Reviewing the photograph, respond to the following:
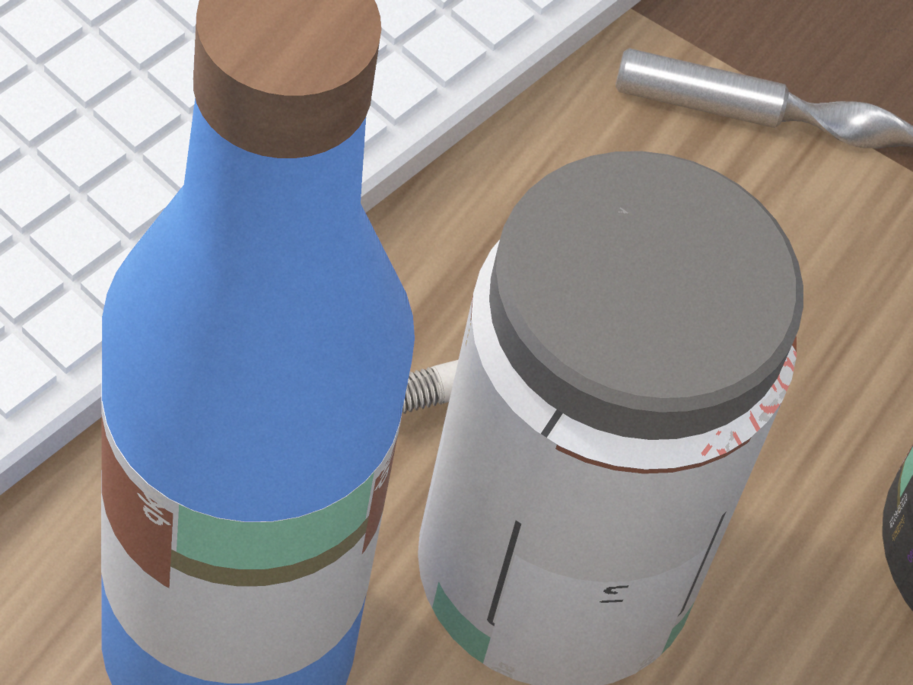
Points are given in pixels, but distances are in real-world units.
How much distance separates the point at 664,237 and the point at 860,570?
152mm

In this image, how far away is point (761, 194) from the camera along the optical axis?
701 mm

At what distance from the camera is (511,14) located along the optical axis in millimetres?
702

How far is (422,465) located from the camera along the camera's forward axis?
644 mm

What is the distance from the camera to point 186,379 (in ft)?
1.550

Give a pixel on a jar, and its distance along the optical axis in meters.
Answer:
(606, 415), 0.510 meters

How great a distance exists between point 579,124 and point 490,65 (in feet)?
0.100

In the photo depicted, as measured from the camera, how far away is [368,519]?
52.9cm

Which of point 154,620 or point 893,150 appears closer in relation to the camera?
point 154,620

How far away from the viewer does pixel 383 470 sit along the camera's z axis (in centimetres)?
51.8

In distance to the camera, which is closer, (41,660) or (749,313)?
(749,313)

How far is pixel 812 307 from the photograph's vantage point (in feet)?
2.241

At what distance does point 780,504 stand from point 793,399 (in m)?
0.032

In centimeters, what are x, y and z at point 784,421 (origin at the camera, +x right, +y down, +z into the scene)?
(8.4, 2.0, 66.3)

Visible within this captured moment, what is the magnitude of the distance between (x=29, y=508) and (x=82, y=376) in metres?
0.034

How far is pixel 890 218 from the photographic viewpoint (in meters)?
0.701

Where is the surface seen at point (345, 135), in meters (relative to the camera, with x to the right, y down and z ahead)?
(-0.018, -0.034, 0.427)
